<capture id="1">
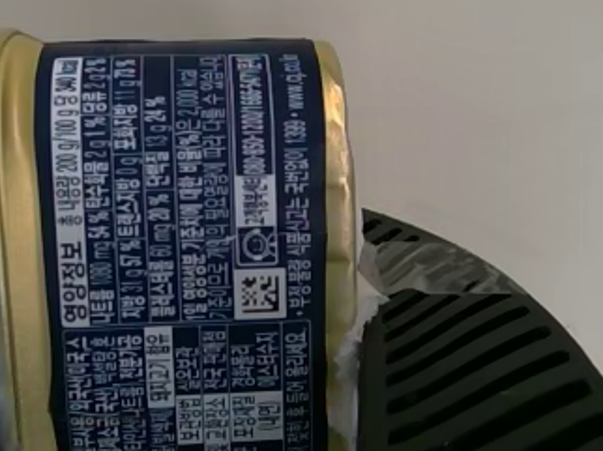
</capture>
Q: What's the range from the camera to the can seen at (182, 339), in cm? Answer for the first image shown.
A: 9.7 centimeters
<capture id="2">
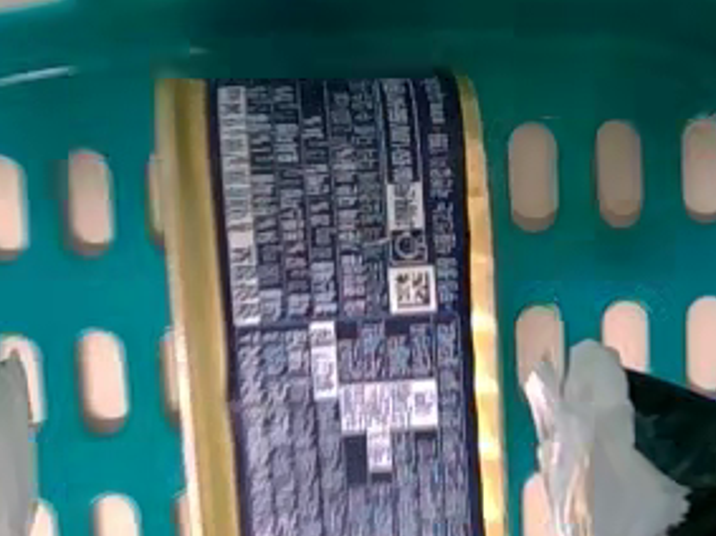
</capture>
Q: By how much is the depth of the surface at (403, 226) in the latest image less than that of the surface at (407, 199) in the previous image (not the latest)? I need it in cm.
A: 4.2 centimeters
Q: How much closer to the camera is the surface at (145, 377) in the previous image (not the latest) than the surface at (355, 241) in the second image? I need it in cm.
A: 6.0 centimeters
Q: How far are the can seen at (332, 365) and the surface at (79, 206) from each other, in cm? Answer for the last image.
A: 7.4 centimeters
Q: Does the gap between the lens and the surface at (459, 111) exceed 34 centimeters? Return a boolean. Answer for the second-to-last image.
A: false
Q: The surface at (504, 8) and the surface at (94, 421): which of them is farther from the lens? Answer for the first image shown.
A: the surface at (504, 8)
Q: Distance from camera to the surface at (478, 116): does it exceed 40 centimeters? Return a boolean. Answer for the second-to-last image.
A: false
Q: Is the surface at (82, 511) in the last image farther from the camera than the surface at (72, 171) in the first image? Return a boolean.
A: true
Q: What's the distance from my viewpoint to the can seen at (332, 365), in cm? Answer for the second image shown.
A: 15.7 centimeters
